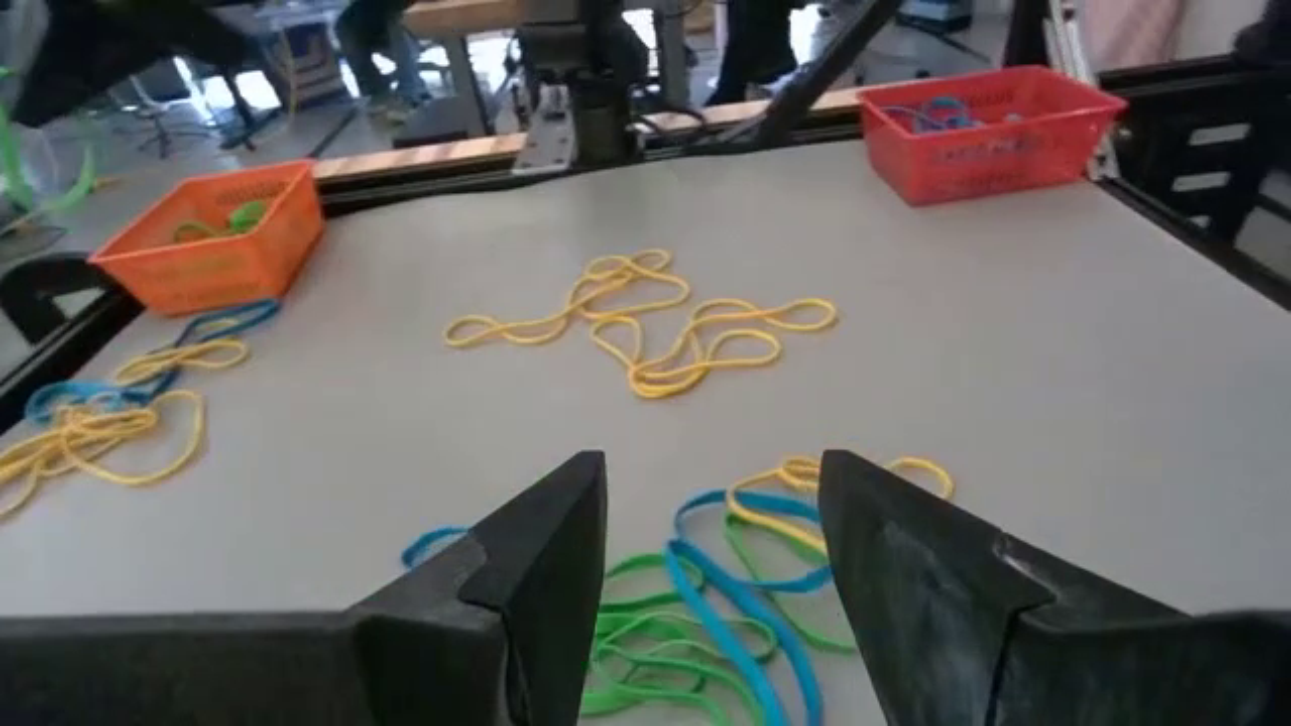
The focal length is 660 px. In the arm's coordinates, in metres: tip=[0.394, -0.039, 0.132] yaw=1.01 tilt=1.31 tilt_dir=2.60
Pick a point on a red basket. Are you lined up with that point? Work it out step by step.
Red basket: at (949, 172)
Going straight down, the gripper lands: below the picture
Error right in the picture ≈ 0.190 m
Error up in the picture ≈ 0.373 m
Picture right, in the arm's axes = (cos(yaw), sin(yaw)) = (cos(1.01), sin(1.01)) = (0.532, 0.847)
Picture up, in the arm's axes = (-sin(yaw), cos(yaw)) = (-0.847, 0.532)
Move = error right × picture right + error up × picture up = 0.190 × (0.532, 0.847) + 0.373 × (-0.847, 0.532) = (-0.215, 0.359) m
Target = tip + move = (0.394, -0.039) + (-0.215, 0.359) = (0.179, 0.320) m
Distance to move = √((-0.215)² + 0.359²) = 0.418 m
Lined up (within 0.02 m)? 0.418 ≥ 0.02, so no
